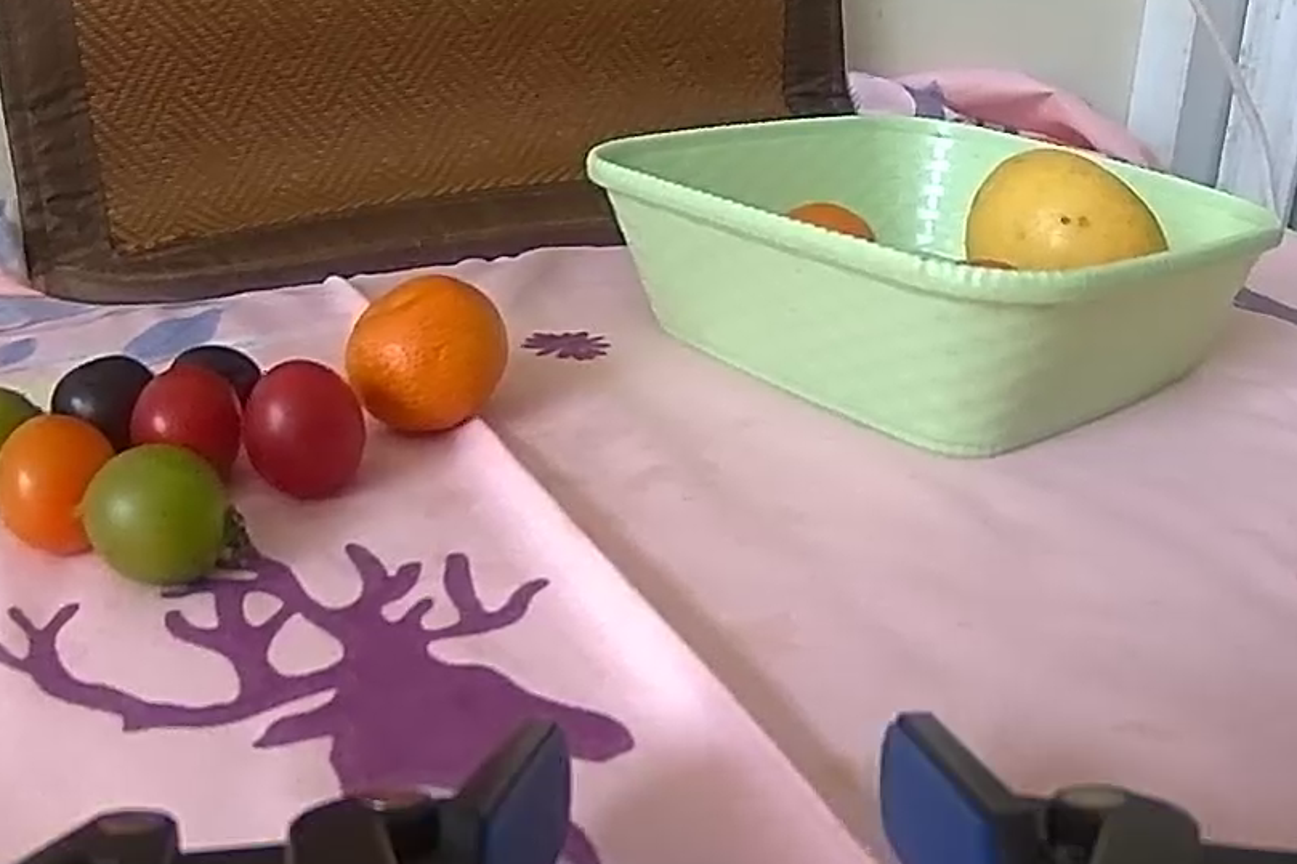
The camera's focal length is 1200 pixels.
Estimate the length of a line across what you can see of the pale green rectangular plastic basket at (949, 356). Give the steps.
Actual span ~ 18.3 cm
Edges: (611, 201), (1206, 352)
Span in the image = sqrt((1206 - 611)**2 + (352 - 201)**2) = 614 px
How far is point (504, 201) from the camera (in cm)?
46.5
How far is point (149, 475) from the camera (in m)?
0.212
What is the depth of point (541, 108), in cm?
51.3
